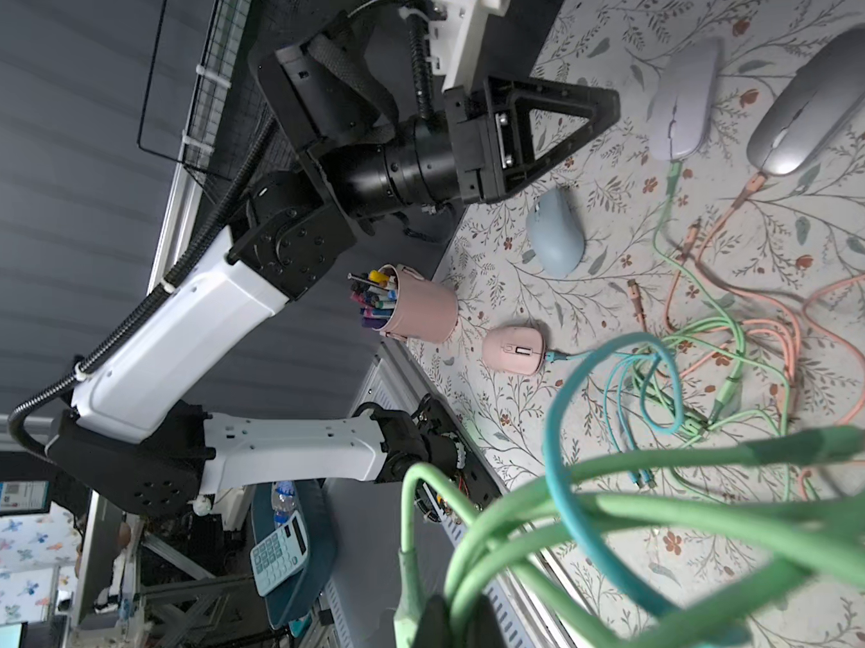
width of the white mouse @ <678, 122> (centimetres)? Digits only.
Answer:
6.1
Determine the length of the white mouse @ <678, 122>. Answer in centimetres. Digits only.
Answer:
11.6
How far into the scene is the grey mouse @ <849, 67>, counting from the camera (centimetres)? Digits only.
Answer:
34.1
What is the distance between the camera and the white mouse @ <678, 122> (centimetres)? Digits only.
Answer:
43.9
